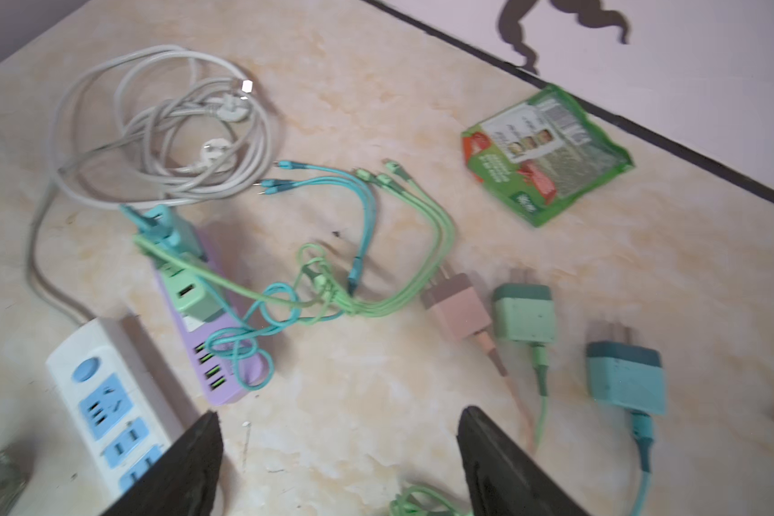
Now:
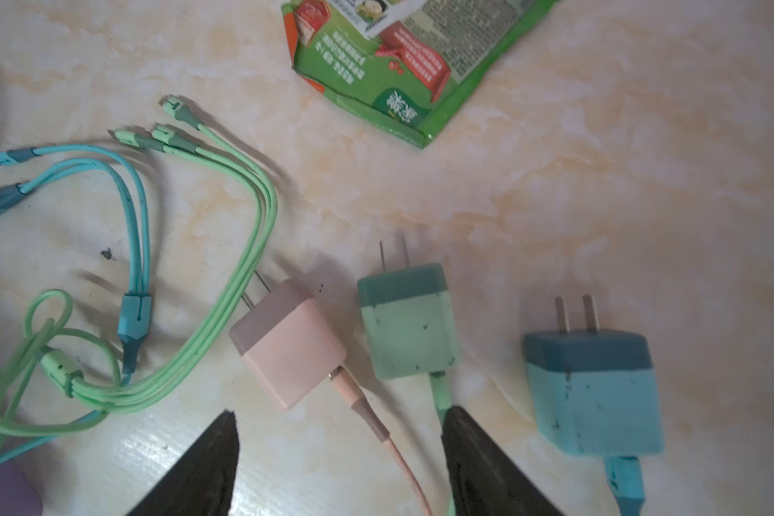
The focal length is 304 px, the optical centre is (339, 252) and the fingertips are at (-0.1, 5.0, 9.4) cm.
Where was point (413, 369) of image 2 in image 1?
[530, 336]
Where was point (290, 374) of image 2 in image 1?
[461, 324]
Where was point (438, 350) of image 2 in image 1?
[547, 329]
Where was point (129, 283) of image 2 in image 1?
[357, 252]
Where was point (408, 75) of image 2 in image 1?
[533, 187]
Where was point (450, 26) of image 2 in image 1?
[560, 169]
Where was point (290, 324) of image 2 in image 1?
[464, 296]
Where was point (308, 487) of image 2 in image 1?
[446, 398]
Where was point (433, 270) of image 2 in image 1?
[546, 288]
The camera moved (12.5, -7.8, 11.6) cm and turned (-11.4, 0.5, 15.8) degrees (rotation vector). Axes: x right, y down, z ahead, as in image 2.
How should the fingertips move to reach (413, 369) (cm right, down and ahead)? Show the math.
In image 1: (530, 336)
Lens distortion: small
With the camera's turn undone = (530, 336) rotated by (11.4, -0.5, -15.8) degrees = (530, 221)
Parallax in y = 221 - 369 = -148 px
Pixels from centre = 221 - 252 = -31 px
Depth = (focal length * move down - pixels from centre * move ahead) / parallax = (304 * (-7.8) - (-31) * 11.6) / (-148) = (-2371.2 - (-359.6)) / (-148) = -2011.6 / (-148) = 13.6 cm
Right of the camera ≈ 3.3 cm
Down from the camera ≈ 4.9 cm
From the fingertips = (right, down, depth) - fingertips = (3.3, 4.9, 13.6) - (-0.1, 5.0, 9.4) = (3.4, -0.1, 4.2) cm
Between the fingers? no
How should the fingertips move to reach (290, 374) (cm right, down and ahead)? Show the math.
In image 1: (461, 324)
Lens distortion: small
With the camera's turn undone = (461, 324) rotated by (11.4, -0.5, -15.8) degrees = (463, 228)
Parallax in x = 463 - 290 = 173 px
Pixels from centre = 463 - 339 = 124 px
Depth = (focal length * move right - pixels from centre * move ahead) / parallax = (304 * 12.5 - 124 * 11.6) / 173 = (3800 - 1438.4) / 173 = 2361.6 / 173 = 13.7 cm
Right of the camera ≈ -2.2 cm
Down from the camera ≈ 5.2 cm
From the fingertips = (right, down, depth) - fingertips = (-2.2, 5.2, 13.7) - (-0.1, 5.0, 9.4) = (-2.1, 0.2, 4.3) cm
Between the fingers? no
